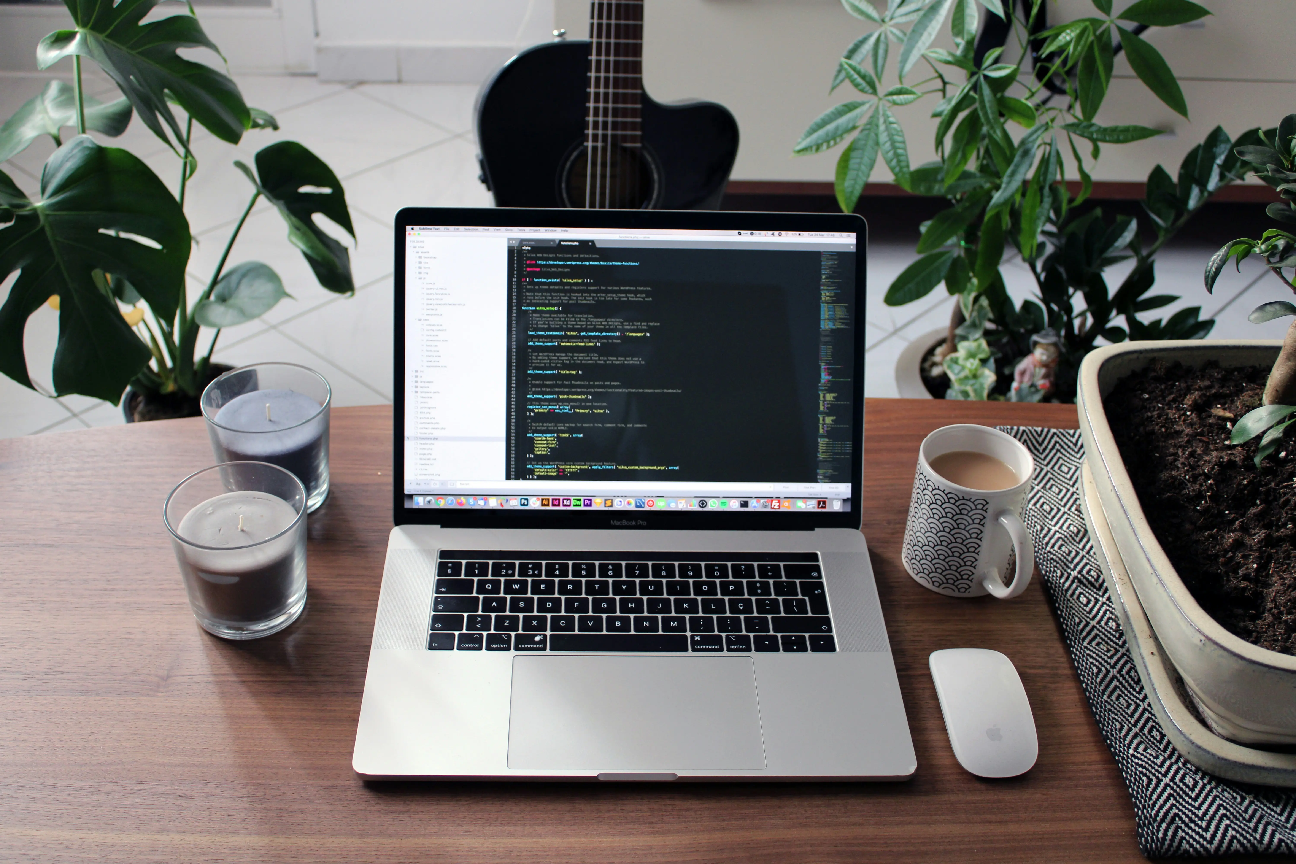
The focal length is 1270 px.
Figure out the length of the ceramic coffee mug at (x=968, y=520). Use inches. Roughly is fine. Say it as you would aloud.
five inches
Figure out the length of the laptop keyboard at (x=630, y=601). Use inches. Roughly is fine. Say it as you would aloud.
eleven inches
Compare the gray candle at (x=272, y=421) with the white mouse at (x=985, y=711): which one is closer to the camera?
the white mouse
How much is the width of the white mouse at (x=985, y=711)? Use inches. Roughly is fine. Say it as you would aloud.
two inches
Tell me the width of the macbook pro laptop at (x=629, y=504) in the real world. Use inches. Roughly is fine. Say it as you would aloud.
thirteen inches
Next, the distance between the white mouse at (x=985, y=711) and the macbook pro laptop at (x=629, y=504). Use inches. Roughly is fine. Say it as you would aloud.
eleven inches
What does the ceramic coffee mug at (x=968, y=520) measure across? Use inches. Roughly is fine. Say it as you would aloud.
three inches
